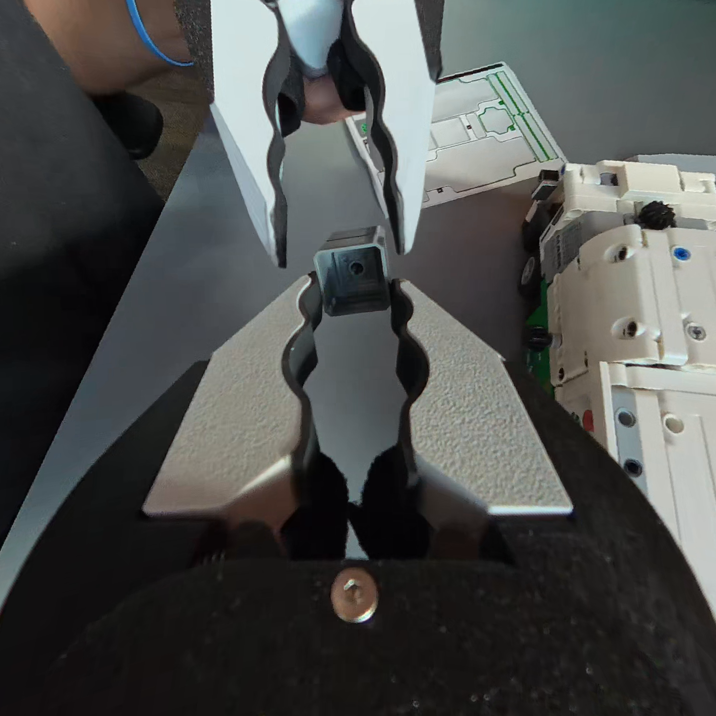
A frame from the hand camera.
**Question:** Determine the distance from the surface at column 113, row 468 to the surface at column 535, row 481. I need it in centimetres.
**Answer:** 7.4 centimetres

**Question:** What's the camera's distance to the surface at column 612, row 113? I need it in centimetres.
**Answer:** 28.7 centimetres

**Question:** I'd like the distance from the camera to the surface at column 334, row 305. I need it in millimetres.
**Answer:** 140 millimetres

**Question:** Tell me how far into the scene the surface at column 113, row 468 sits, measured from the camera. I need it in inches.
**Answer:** 2.8 inches

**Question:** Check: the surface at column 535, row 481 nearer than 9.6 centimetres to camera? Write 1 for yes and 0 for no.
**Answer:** 1

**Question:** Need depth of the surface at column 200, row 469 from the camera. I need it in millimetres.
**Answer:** 72 millimetres

